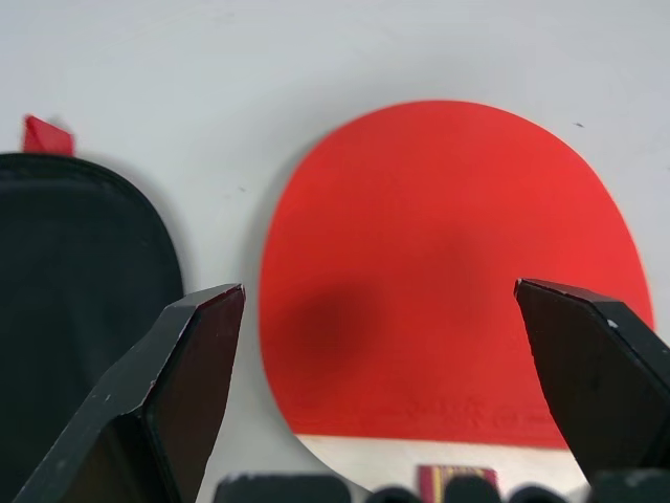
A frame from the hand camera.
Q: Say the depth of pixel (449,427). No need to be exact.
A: 6 in.
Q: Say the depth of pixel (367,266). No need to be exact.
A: 6 in.
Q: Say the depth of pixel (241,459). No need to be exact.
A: 6 in.
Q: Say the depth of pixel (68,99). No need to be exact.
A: 8 in.
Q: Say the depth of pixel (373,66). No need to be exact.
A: 8 in.
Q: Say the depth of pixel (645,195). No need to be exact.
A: 7 in.
